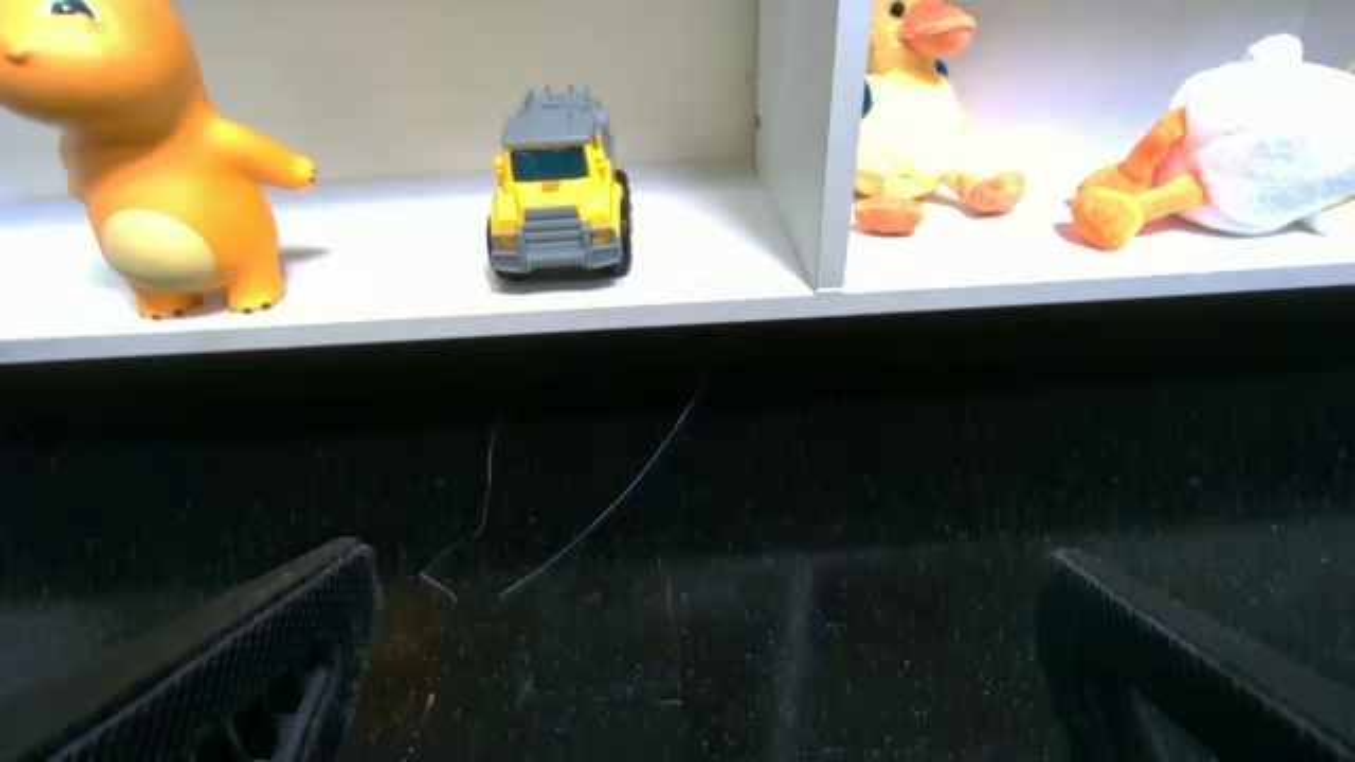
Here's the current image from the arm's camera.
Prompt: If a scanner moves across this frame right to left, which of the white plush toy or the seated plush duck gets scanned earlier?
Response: the white plush toy

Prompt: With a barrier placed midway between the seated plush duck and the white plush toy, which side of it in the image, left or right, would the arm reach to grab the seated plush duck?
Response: left

